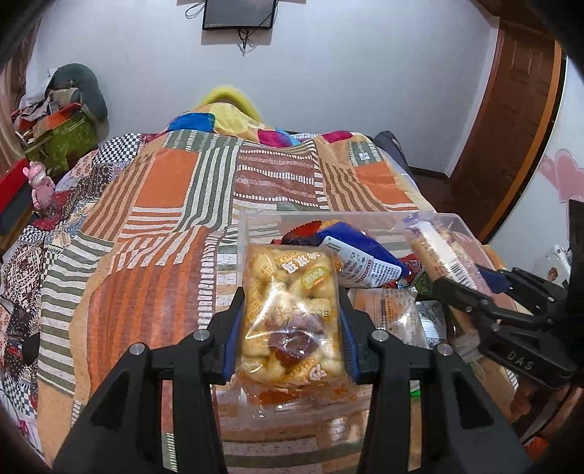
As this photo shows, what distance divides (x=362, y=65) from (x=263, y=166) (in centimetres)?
127.7

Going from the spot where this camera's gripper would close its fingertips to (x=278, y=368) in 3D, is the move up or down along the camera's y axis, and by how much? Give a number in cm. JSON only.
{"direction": "down", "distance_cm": 2.0}

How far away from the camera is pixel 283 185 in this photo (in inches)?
18.07

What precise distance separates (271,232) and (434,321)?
15.8 centimetres

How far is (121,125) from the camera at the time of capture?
1.058m

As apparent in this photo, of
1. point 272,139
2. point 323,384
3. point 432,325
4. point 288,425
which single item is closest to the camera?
point 323,384

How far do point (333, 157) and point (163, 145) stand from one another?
0.459 m

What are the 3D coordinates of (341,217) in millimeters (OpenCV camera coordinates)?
(44, -16, 196)

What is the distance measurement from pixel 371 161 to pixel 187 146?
0.495m

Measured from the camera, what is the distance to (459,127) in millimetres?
1497

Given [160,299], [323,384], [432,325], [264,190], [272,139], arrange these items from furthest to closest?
1. [272,139]
2. [264,190]
3. [160,299]
4. [432,325]
5. [323,384]

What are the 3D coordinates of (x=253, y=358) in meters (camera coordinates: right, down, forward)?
(-0.016, 0.052, 0.083)

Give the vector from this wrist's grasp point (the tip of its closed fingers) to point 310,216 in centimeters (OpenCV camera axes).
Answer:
(1.6, -5.2, 6.1)

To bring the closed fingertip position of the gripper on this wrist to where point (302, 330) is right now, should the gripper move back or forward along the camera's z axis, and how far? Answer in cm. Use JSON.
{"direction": "back", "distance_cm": 4.0}

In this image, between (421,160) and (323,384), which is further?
(421,160)

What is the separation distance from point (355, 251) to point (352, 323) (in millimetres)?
68

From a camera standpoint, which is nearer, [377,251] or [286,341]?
[286,341]

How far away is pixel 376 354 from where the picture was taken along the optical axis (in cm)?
6.8

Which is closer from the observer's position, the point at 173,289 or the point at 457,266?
the point at 457,266

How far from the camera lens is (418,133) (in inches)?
60.61

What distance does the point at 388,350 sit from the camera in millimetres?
65

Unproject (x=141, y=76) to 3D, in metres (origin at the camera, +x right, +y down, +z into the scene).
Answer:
(-0.932, -0.986, 0.881)

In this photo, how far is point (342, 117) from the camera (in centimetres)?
139.8

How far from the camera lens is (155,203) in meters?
0.392

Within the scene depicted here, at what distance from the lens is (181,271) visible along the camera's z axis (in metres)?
0.222

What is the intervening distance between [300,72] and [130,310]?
4.792ft

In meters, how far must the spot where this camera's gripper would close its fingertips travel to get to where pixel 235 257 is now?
0.131
